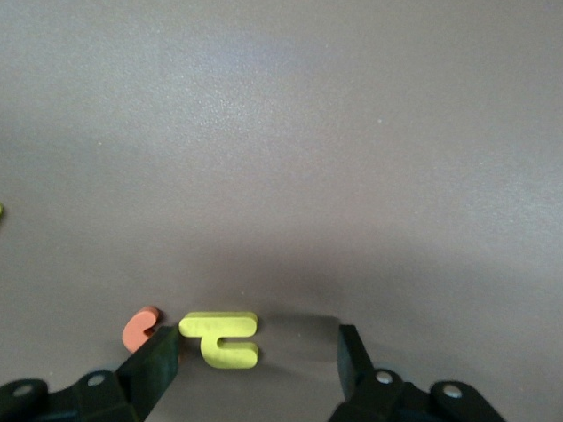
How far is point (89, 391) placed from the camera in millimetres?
104

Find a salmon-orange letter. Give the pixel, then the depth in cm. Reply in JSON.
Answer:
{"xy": [142, 328], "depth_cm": 15.0}

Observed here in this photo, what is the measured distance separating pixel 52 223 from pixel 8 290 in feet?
0.124

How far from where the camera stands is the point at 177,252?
0.506 ft

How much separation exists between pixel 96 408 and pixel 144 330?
0.179 ft

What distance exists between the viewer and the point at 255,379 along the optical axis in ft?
0.518

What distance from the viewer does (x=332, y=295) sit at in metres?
0.155

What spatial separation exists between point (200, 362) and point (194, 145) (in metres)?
0.099

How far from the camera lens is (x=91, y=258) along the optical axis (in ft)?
0.507

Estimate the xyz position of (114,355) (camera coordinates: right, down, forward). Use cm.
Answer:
(-7.7, 6.7, 15.7)

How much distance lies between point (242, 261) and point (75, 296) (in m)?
0.078

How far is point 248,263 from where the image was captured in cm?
15.4

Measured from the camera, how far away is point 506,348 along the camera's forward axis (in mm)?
156

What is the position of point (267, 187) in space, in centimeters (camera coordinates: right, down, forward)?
(-0.6, -1.1, 15.2)

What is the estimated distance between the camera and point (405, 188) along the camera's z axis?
15.1cm
